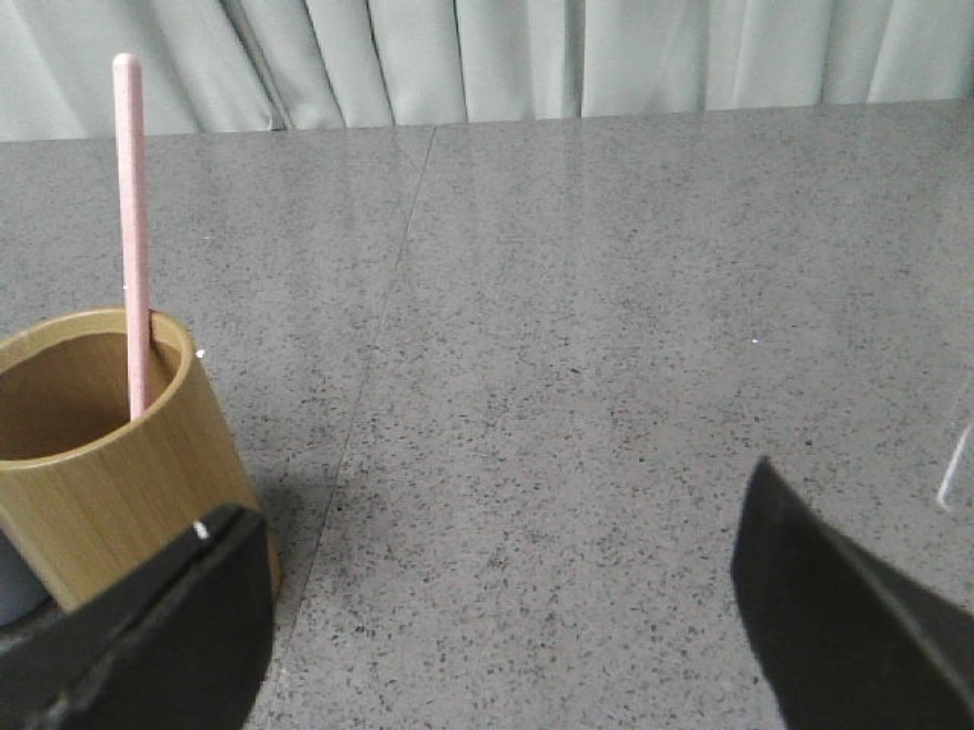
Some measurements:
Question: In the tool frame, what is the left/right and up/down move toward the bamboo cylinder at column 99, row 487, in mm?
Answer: left by 122 millimetres, down by 51 millimetres

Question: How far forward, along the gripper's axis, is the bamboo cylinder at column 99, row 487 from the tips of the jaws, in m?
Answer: 0.104 metres

